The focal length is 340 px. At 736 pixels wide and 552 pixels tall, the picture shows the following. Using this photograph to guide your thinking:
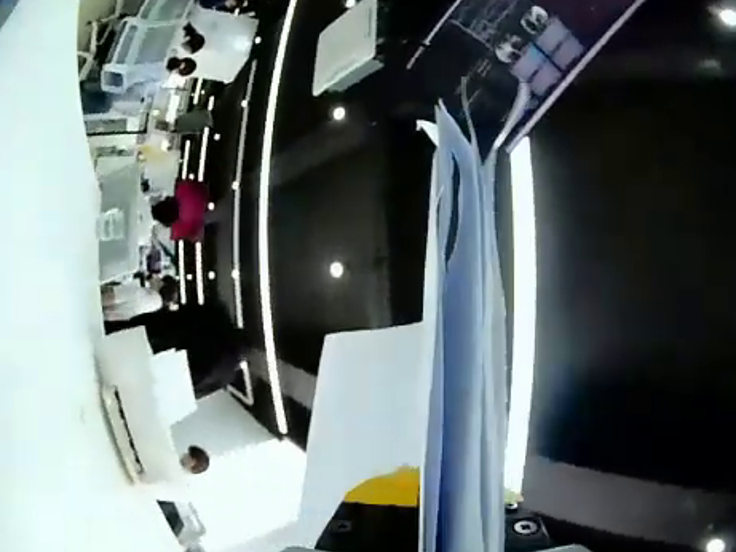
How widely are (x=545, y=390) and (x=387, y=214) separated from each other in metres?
1.954

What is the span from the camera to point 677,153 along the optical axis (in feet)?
3.851

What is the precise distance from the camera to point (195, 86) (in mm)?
6107

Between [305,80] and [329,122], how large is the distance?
963 millimetres

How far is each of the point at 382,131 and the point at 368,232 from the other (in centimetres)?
96.8

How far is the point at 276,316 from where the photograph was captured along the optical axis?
460.1 cm

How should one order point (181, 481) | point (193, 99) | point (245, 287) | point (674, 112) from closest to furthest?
point (181, 481), point (674, 112), point (245, 287), point (193, 99)

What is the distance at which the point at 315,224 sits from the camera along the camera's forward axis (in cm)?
378.1

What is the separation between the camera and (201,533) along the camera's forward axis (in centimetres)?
138.0

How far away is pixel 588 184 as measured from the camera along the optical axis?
5.210 feet

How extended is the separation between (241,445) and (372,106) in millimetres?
4769

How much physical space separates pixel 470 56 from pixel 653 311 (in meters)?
1.664

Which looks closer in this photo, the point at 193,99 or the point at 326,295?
the point at 326,295

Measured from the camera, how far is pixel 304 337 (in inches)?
162.57

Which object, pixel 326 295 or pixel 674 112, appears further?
pixel 326 295

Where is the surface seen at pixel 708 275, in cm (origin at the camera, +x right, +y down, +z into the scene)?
(172.3, -7.3, 106.5)

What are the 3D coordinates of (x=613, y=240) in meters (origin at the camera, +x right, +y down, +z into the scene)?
(1.335, -0.240, 1.493)

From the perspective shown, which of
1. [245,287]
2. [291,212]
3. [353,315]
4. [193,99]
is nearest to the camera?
[353,315]

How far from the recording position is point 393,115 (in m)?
2.842

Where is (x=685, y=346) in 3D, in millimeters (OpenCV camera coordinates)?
(1654, 329, 1149)

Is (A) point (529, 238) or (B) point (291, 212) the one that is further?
(B) point (291, 212)

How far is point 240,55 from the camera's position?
205.47 inches

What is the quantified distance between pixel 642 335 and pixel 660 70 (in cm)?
166.9
